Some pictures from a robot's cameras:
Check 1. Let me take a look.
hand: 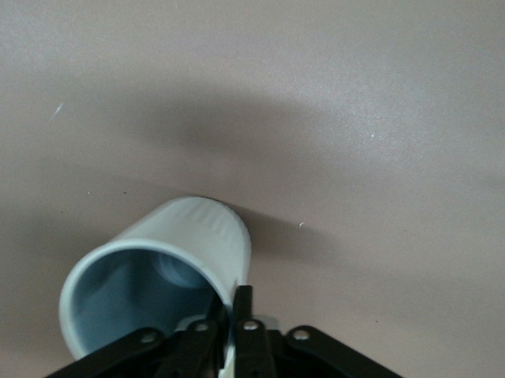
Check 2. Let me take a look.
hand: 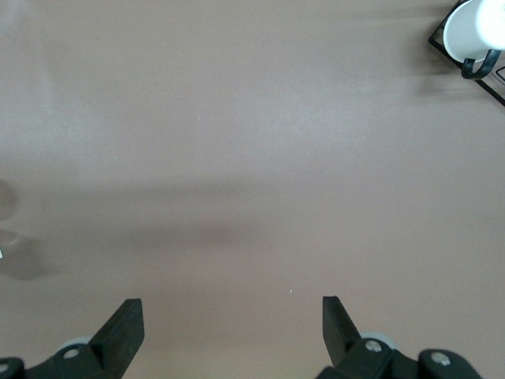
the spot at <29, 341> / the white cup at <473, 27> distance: 102.2 centimetres
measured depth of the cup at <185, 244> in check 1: 14.1 centimetres
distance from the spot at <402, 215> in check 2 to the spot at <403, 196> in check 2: 3.8 centimetres
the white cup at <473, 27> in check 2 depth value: 44.0 centimetres
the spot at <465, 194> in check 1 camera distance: 19.8 centimetres
